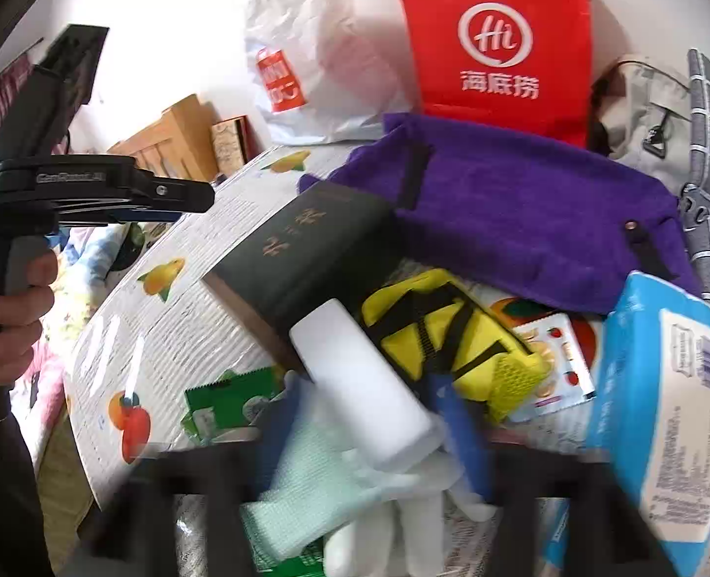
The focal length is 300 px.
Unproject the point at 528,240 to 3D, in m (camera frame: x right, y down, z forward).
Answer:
(0.142, -0.041, 0.219)

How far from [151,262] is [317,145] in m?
0.30

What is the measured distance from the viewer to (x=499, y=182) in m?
0.28

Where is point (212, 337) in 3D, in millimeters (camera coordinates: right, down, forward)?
(-121, 40, 235)

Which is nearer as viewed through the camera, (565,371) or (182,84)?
(565,371)

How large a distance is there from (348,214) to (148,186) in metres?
0.12

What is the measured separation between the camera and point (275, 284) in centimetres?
16.4

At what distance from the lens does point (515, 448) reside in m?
0.07

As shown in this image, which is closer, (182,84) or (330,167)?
(330,167)

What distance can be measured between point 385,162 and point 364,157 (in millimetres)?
28

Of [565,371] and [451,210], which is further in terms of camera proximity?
[451,210]

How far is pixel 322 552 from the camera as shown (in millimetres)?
100

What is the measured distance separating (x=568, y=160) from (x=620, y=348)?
254mm

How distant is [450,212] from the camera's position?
260 millimetres

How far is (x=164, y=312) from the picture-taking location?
0.27m

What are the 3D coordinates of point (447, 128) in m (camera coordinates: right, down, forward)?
(0.113, -0.202, 0.331)

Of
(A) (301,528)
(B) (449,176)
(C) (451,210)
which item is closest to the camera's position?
(A) (301,528)

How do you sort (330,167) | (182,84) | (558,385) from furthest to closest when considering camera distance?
(182,84) > (330,167) > (558,385)

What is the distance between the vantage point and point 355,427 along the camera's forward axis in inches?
4.19

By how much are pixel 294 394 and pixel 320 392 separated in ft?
0.09

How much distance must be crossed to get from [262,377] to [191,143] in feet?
2.93

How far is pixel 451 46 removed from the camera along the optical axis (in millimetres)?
266

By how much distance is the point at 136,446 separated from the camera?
17.8cm
